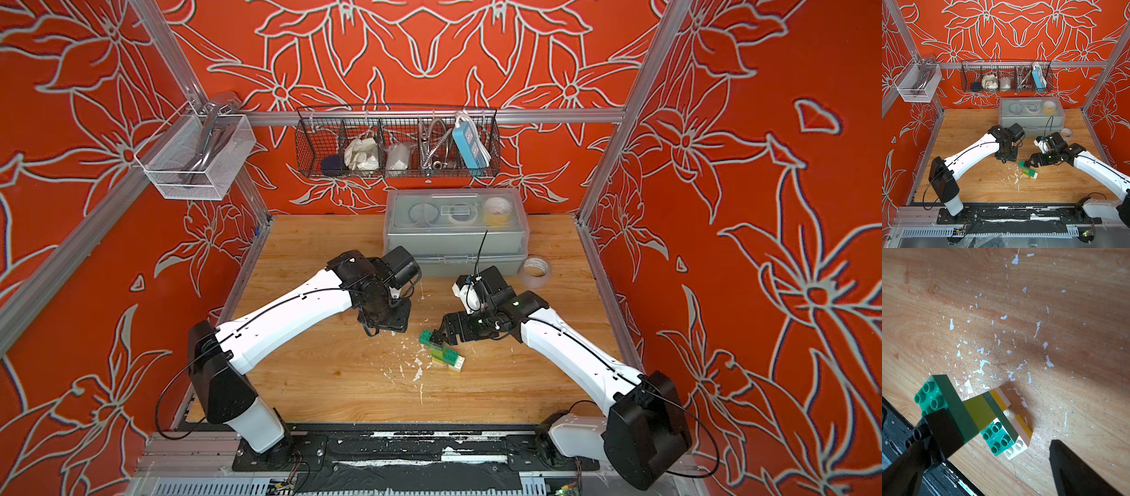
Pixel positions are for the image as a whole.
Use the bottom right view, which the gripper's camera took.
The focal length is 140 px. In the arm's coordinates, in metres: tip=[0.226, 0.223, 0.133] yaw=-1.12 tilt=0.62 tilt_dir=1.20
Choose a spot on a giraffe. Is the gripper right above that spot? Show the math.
Giraffe: pixel (980, 413)
Spot straight below the gripper: (1024, 404)
Error right in the picture ~ -0.029 m
Error up in the picture ~ 0.006 m, after correcting for the viewing angle (in raw pixels, the point is below the landing spot)
Picture right, in the arm's axes = (cos(yaw), sin(yaw)) = (cos(-1.12), sin(-1.12)) = (0.436, -0.900)
Picture up, in the arm's axes = (-sin(yaw), cos(yaw)) = (0.900, 0.436)
Move = error right * picture right + error up * picture up = -0.029 * (0.436, -0.900) + 0.006 * (0.900, 0.436) = (-0.007, 0.029) m
New position = tip + move = (0.226, 0.223) + (-0.007, 0.029) = (0.219, 0.252) m
Length of the move = sqrt((-0.007)**2 + 0.029**2) = 0.030 m
Lined up (within 0.02 m)? 0.030 >= 0.02, so no
